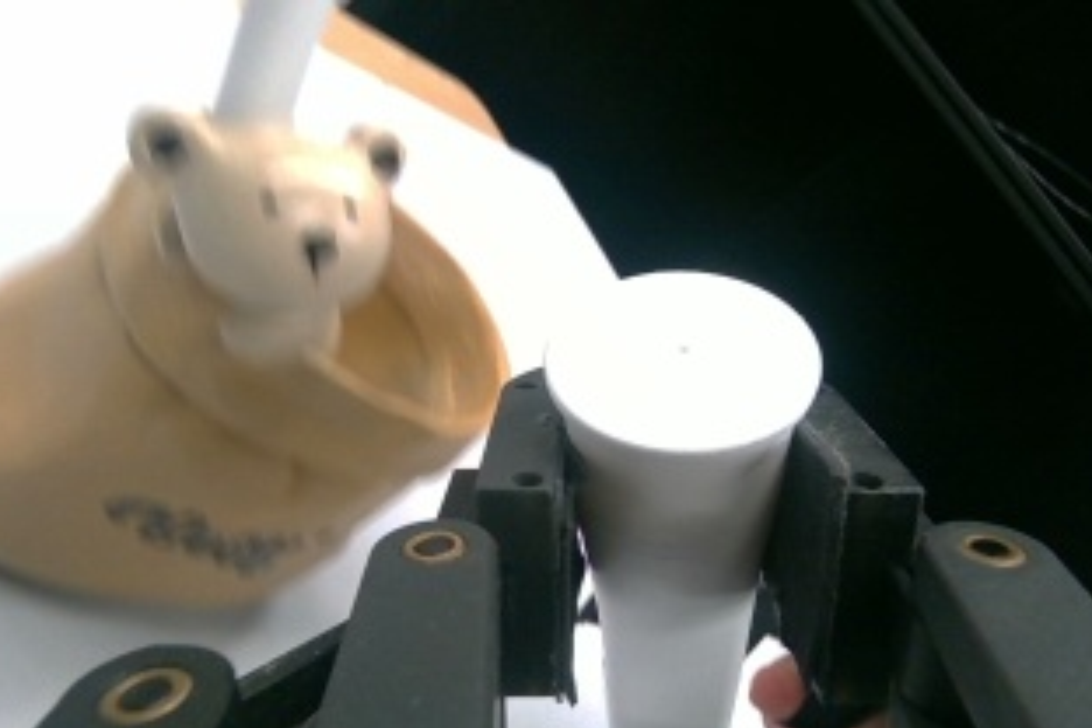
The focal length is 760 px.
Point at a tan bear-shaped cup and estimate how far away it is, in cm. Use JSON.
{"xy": [204, 383], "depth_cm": 11.2}
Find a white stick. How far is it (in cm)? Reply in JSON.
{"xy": [253, 96], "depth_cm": 12.5}
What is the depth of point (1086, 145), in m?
0.960
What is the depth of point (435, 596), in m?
0.066
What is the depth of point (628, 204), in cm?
122.7
